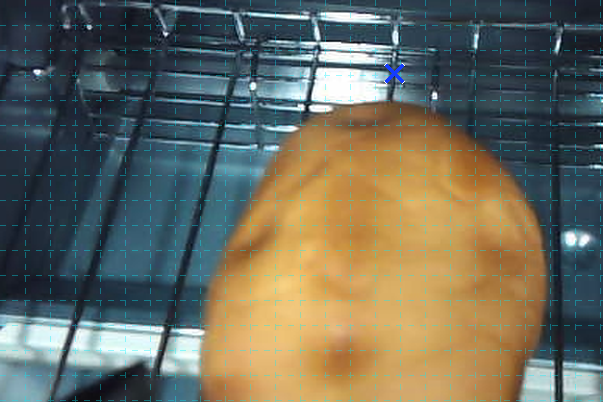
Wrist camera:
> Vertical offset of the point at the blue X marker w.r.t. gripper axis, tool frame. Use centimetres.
3.6 cm up
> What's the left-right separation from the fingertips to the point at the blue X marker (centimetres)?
0.2 cm right
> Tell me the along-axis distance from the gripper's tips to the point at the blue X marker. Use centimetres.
15.8 cm
